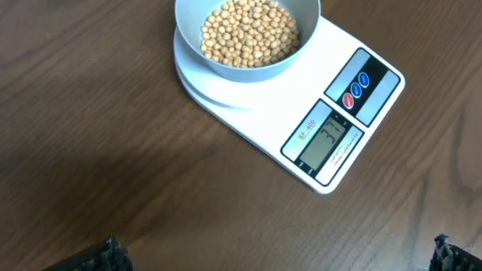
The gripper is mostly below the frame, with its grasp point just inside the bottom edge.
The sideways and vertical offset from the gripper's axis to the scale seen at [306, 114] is 24 millimetres right and 34 millimetres down.
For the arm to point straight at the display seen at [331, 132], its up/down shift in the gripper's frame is 50 millimetres down.
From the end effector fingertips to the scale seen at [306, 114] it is 224 millimetres.
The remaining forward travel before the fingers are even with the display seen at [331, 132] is 213 millimetres.
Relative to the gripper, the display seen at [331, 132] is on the right.
